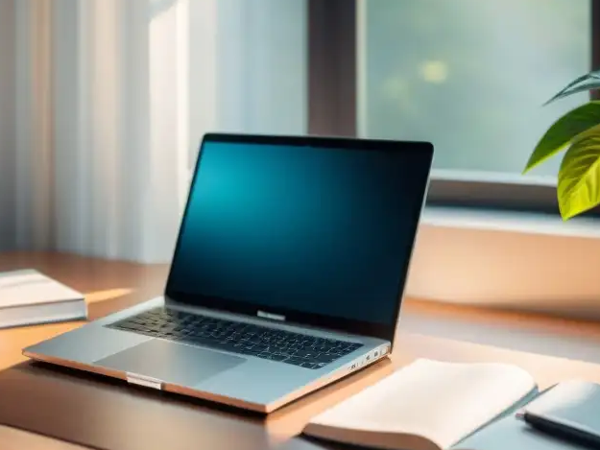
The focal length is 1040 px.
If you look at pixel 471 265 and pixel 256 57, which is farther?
pixel 256 57

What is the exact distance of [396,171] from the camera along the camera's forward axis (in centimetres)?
131

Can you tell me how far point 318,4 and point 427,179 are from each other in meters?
0.70

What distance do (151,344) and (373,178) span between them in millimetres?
347

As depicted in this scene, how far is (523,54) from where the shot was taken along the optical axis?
183 cm

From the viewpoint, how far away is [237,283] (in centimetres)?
140

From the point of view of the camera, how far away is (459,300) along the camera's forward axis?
1.62 meters

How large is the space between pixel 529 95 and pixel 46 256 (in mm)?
913

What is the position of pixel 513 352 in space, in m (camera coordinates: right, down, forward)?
(0.26, 0.16, 1.30)

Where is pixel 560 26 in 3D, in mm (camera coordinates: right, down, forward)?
(435, -332, 1749)

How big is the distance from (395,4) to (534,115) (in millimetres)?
325

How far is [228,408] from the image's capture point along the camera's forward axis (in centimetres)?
106

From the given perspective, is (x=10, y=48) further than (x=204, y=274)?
Yes

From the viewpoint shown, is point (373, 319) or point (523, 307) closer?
point (373, 319)

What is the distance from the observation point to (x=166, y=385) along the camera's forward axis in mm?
1098

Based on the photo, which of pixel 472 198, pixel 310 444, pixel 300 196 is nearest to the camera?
pixel 310 444

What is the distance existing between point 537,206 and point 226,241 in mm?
588

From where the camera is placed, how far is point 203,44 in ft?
6.30

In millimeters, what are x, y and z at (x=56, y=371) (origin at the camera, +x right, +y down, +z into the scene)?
(-277, 167, 1185)

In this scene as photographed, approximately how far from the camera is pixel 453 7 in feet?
6.14

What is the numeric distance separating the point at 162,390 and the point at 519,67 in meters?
1.01

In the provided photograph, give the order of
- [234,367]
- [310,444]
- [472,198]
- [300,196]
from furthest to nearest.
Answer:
[472,198] → [300,196] → [234,367] → [310,444]

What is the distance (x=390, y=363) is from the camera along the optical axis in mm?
1234
